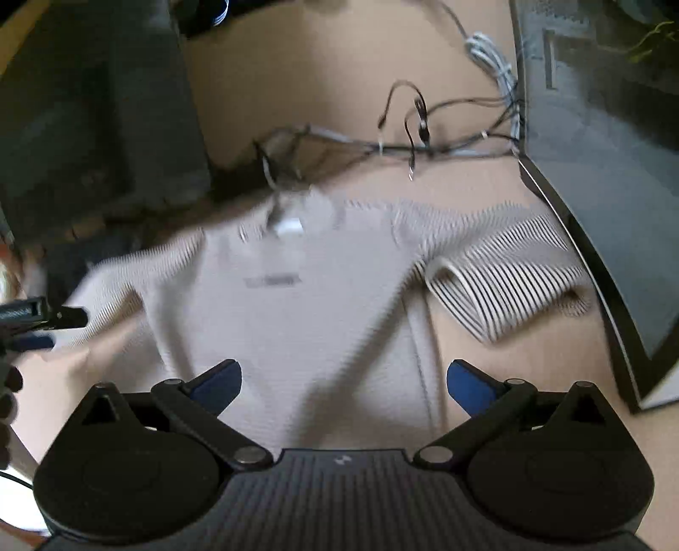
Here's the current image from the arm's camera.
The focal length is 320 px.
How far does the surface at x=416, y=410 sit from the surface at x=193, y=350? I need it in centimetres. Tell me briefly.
I get 17.1 cm.
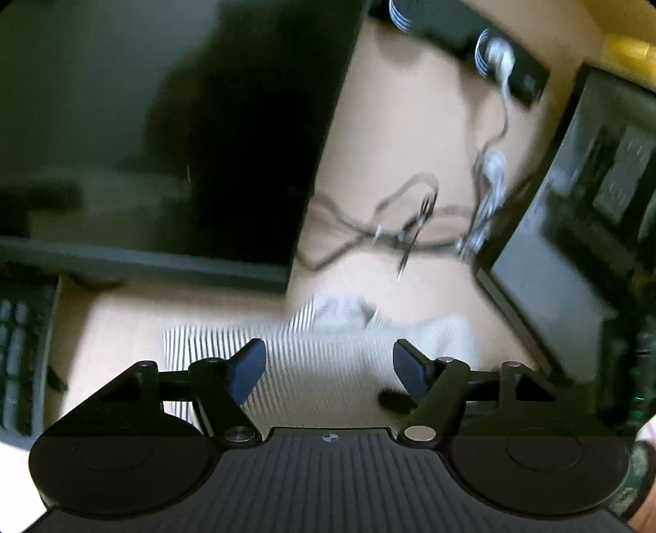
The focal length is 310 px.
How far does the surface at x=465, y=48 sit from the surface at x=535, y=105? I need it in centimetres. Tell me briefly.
I get 17.1 cm.
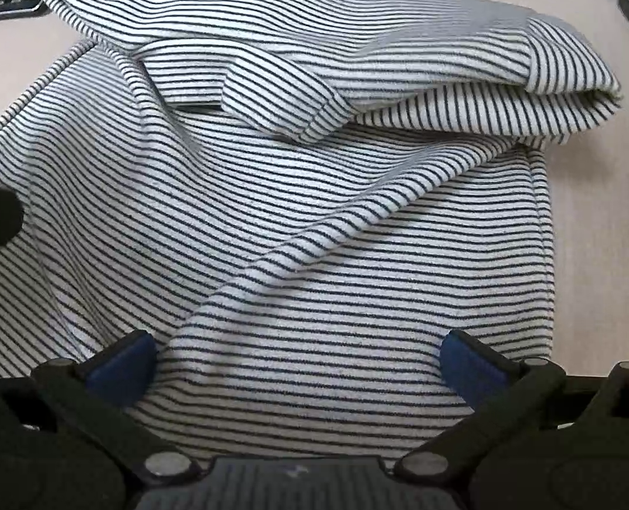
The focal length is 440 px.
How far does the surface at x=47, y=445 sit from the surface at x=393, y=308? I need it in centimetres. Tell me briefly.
I get 10.4 cm.
